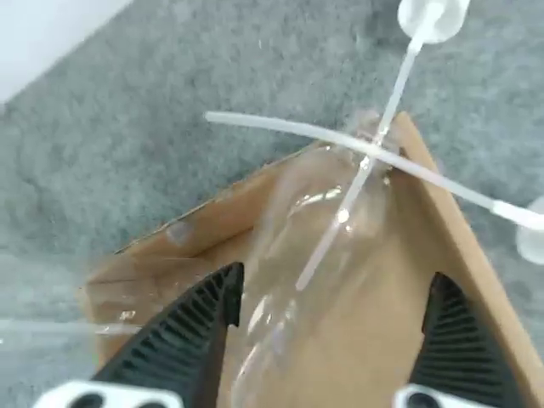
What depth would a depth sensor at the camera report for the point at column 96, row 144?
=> The distance between the lens and the point at column 96, row 144 is 22.6 cm.
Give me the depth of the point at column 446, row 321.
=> The scene depth at the point at column 446, row 321 is 9.7 cm.
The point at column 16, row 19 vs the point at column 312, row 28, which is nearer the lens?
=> Of the point at column 16, row 19 and the point at column 312, row 28, the lower depth value goes to the point at column 312, row 28.
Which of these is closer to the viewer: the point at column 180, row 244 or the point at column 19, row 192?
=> Of the point at column 180, row 244 and the point at column 19, row 192, the one in front from the camera's view is the point at column 180, row 244.
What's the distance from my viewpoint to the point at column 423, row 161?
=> Relative to the camera, the point at column 423, row 161 sits at a depth of 12.2 cm.
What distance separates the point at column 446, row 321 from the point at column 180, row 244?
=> The straight-line distance between the point at column 446, row 321 and the point at column 180, row 244 is 11.2 cm.
